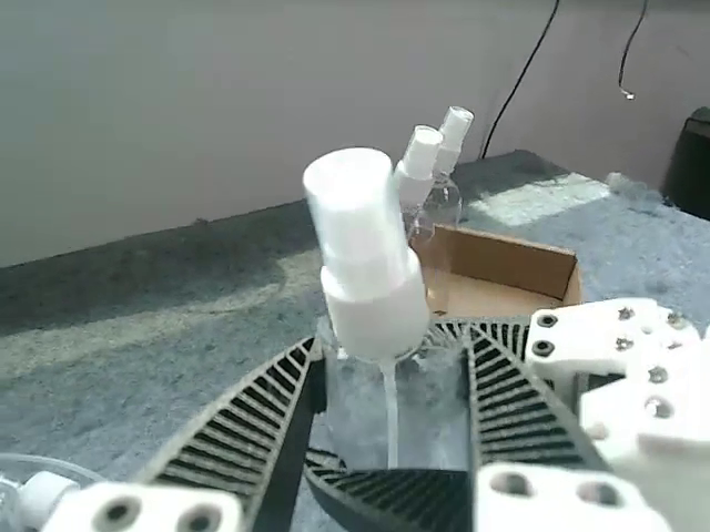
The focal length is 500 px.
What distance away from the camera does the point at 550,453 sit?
8.3cm

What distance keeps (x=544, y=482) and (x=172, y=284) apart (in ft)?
1.419

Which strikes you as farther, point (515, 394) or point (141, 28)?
point (141, 28)

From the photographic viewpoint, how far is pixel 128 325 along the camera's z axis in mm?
410

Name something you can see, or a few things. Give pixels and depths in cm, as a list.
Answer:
- bottle [388,427]: 12.5 cm

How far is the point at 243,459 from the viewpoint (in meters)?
0.086

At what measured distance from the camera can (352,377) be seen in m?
0.123

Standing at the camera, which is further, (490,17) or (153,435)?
(490,17)

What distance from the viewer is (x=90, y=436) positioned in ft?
1.049

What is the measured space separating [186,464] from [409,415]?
57 mm

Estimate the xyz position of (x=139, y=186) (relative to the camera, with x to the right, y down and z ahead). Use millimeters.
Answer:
(-226, -81, 528)

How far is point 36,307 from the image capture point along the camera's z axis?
0.428 metres

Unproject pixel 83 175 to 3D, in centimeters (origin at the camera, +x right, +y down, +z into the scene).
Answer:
(-26.8, -8.7, 49.8)

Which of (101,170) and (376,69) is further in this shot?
(376,69)

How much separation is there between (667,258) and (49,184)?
0.624m

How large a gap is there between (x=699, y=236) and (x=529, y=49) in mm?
331

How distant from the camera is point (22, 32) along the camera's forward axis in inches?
16.56

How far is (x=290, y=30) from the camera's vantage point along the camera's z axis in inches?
20.77
